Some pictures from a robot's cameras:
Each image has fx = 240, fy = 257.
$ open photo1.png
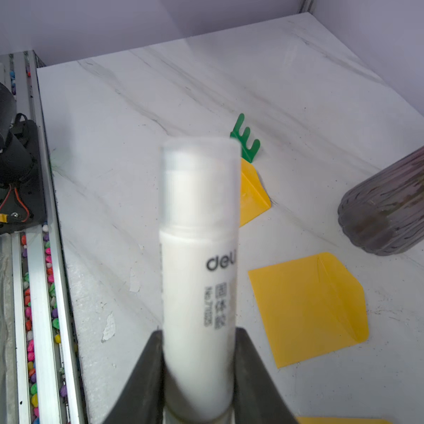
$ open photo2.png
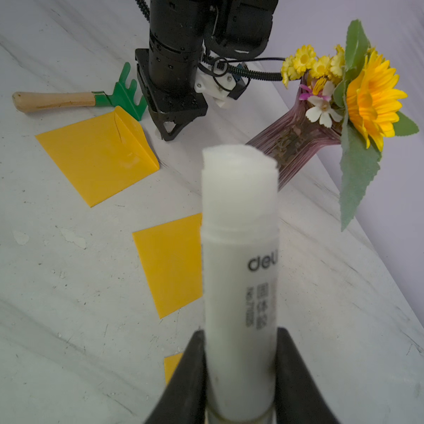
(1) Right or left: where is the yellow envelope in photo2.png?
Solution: Left
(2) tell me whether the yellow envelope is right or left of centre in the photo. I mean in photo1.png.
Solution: Right
